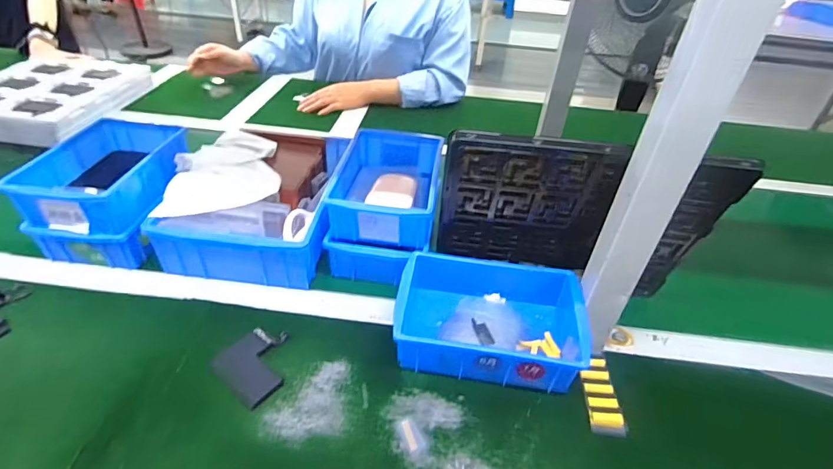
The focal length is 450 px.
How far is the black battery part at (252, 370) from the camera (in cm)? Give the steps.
Endpoints: (228, 386), (287, 335)
Real size: about 8.3 cm
Size in pixels = sqrt((287 - 228)^2 + (386 - 335)^2) = 78 px
Distance from the camera = focal length * real size / size in pixels = 450 * 8.3 / 78 = 47.9 cm
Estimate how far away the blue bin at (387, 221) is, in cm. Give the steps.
Endpoints: (387, 130), (373, 243)
Real size: about 15.8 cm
Size in pixels = sqrt((387 - 373)^2 + (243 - 130)^2) = 114 px
Distance from the camera = focal length * real size / size in pixels = 450 * 15.8 / 114 = 62.4 cm
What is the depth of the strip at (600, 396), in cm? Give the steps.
Endpoints: (593, 357), (619, 436)
Real size: about 8.7 cm
Size in pixels = sqrt((619 - 593)^2 + (436 - 357)^2) = 83 px
Distance from the camera = focal length * real size / size in pixels = 450 * 8.7 / 83 = 47.2 cm
